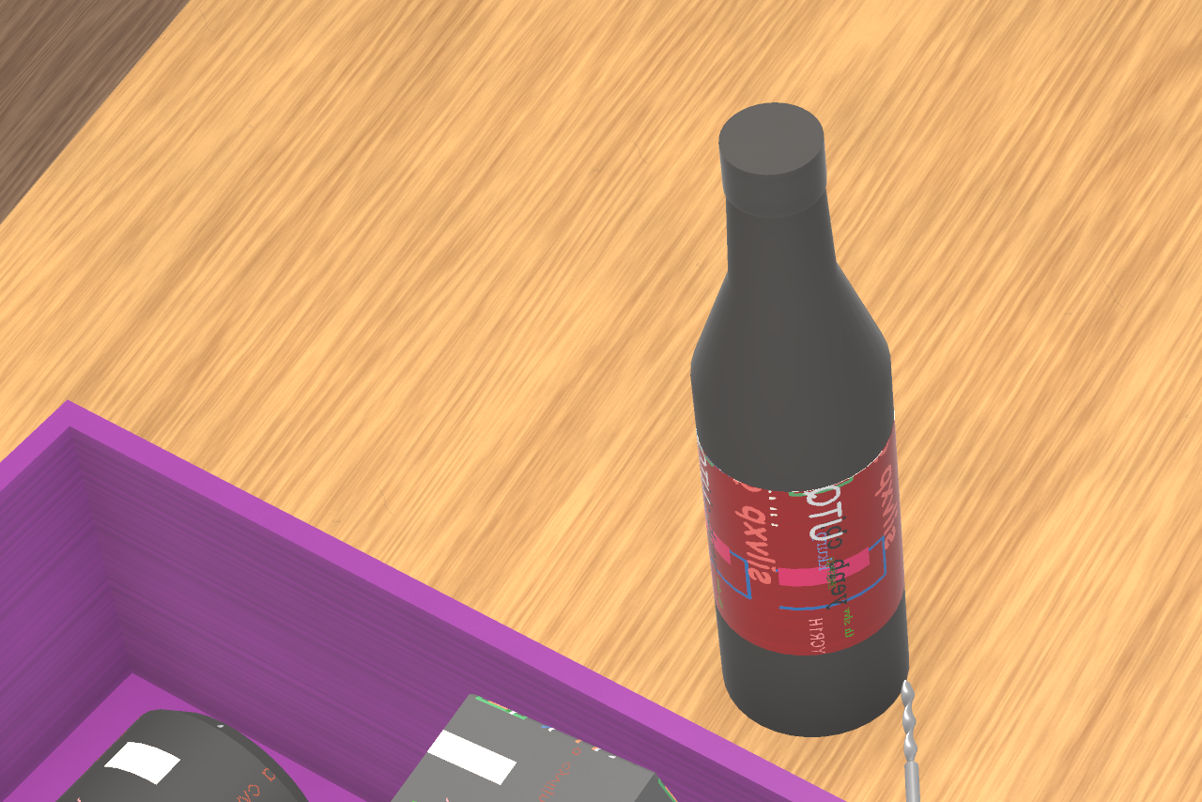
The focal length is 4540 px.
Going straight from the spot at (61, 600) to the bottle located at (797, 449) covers 0.25 m.
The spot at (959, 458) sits 1.51 m from the camera.
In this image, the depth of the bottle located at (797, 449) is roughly 1.34 m.
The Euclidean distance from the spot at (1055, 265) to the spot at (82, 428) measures 0.37 m.
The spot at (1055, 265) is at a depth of 1.57 m.
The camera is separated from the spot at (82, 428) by 1.39 m.
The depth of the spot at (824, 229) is 1.30 m.
